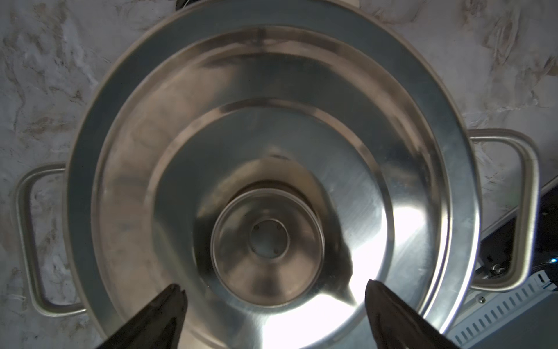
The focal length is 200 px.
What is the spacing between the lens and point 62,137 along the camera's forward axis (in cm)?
29.0

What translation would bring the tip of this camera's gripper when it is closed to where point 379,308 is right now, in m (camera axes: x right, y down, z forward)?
(0.043, -0.001, -0.015)

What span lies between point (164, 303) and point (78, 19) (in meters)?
0.41

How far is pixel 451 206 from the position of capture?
125 mm

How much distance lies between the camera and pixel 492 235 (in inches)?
11.49

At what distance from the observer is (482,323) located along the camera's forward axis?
300 millimetres

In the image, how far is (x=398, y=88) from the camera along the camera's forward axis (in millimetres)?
119

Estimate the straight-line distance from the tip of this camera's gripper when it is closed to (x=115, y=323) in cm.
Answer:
12.6

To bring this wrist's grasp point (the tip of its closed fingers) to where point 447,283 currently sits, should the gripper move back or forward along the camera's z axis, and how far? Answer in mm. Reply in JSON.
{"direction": "forward", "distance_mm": 32}

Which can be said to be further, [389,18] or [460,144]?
[389,18]

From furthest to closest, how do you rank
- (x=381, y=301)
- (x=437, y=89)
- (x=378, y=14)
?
(x=378, y=14)
(x=437, y=89)
(x=381, y=301)

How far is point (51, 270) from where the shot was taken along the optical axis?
305mm

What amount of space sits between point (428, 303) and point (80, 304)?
0.787 ft

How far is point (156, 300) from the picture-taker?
0.08 metres

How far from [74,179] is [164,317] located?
0.11m

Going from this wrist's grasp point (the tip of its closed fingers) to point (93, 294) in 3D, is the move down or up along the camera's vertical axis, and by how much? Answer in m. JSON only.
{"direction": "down", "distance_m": 0.021}

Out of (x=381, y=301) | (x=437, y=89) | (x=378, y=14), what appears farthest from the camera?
(x=378, y=14)

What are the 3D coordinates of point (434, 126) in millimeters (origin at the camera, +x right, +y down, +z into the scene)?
(96, -31, 119)

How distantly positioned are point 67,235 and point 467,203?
25.8cm

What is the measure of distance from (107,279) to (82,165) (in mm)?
76

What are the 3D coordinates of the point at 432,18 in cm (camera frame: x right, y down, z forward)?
(21.7, -21.1, 27.0)

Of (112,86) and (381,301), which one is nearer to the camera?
(381,301)

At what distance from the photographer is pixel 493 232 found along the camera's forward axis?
29.2 cm

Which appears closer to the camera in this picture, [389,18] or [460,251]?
[460,251]

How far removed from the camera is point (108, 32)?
0.914 ft

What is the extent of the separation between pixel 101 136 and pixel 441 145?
21.7 cm

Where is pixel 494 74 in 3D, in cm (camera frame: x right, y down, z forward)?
(31.0, -14.2, 27.6)
